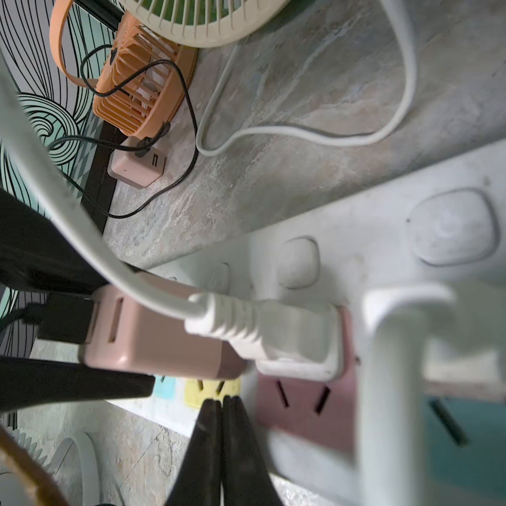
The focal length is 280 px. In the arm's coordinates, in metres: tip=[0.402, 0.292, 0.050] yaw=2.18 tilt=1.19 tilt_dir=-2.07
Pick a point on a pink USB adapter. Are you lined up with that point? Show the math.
Pink USB adapter: at (155, 337)
Spot straight below the gripper: (245, 412)
Offset right in the image ≈ 0.005 m, ignoring height (the point only appears left of the landing spot because of the viewpoint)
Offset up in the image ≈ 0.017 m
Image right, in the arm's axes = (cos(yaw), sin(yaw)) = (cos(2.18), sin(2.18)) = (-0.572, 0.820)
Image up, in the arm's axes = (-sin(yaw), cos(yaw)) = (-0.820, -0.572)
Move = offset right * image right + offset up * image up = 0.005 * (-0.572, 0.820) + 0.017 * (-0.820, -0.572) = (-0.017, -0.006) m
Goal = tip + move = (0.402, 0.292) + (-0.017, -0.006) = (0.385, 0.286) m
Distance to move = sqrt((-0.017)^2 + (-0.006)^2) = 0.018 m
Lined up (within 0.02 m)? 0.018 < 0.02, so yes
